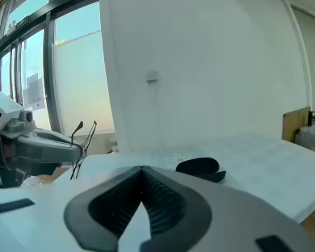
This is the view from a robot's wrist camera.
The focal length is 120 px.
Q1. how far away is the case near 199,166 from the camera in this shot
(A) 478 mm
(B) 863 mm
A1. A

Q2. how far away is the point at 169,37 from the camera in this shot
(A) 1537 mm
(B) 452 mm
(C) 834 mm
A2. C

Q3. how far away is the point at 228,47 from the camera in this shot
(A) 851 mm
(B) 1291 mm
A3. A

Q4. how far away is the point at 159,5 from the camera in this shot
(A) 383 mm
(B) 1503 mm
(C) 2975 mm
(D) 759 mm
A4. D

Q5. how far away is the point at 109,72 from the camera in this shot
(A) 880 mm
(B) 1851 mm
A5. A

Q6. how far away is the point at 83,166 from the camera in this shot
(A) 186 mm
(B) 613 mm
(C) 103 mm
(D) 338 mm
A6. B

